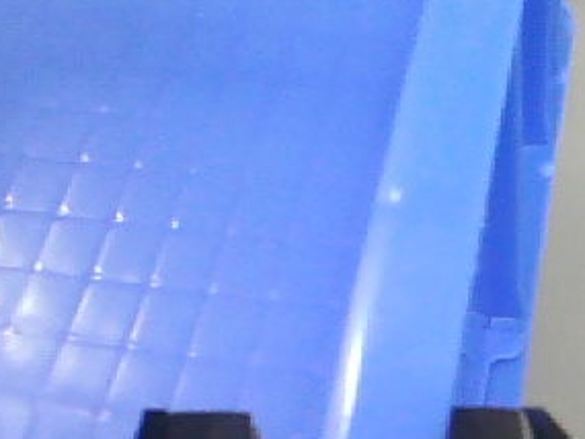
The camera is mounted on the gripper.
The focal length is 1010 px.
Question: How far from the camera would you say pixel x=479, y=48 is?
Answer: 132 mm

Question: How far from the camera would you say pixel x=23, y=296 is?
Answer: 332 mm

Question: How far from the camera would you say pixel x=310, y=247 is?
Answer: 320 mm

Question: How far from the camera would you say pixel x=427, y=277 is?
Answer: 116 mm

Question: How far from the camera would you say pixel x=481, y=364 is?
Answer: 293 mm

Question: How far from the camera would you say pixel x=109, y=407 is?
Answer: 305 mm

